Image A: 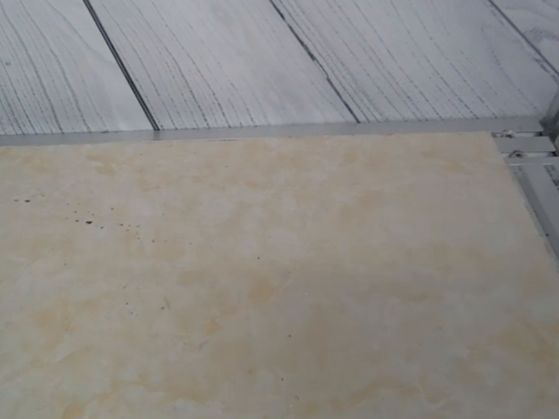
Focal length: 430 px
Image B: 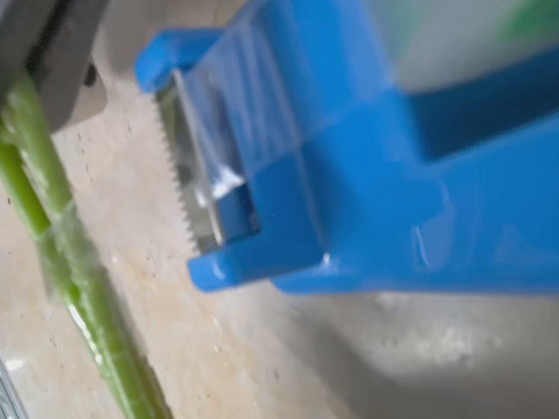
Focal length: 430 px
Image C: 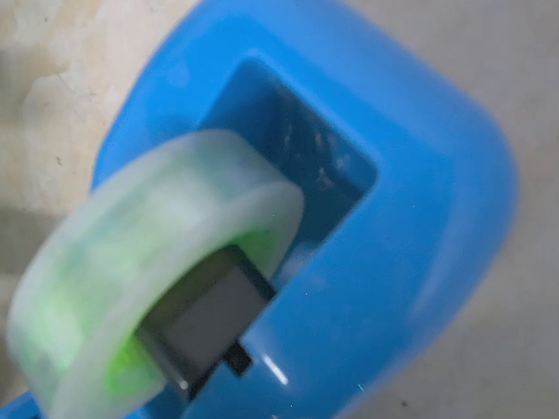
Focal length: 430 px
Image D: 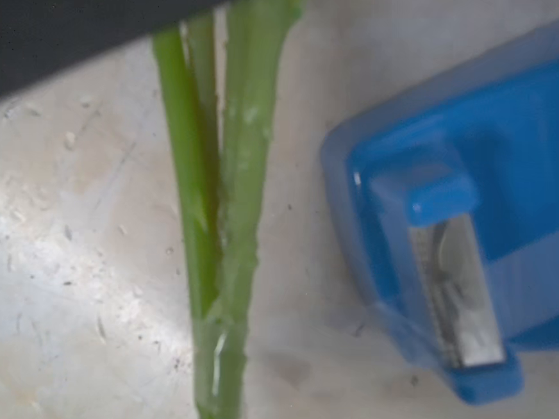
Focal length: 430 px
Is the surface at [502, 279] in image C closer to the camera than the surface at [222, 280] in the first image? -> Yes.
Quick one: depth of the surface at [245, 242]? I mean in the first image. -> Approx. 359 millimeters.
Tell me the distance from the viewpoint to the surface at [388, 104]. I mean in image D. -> Approx. 95 millimeters.
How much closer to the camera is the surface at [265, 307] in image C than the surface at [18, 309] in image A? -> 240 millimeters.
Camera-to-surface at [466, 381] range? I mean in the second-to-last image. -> Approx. 91 millimeters.
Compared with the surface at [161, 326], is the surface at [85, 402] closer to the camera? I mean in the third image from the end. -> No.
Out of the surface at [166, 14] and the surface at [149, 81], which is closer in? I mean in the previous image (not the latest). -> The surface at [149, 81].
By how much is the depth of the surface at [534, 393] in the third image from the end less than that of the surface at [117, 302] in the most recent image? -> 39 millimeters.
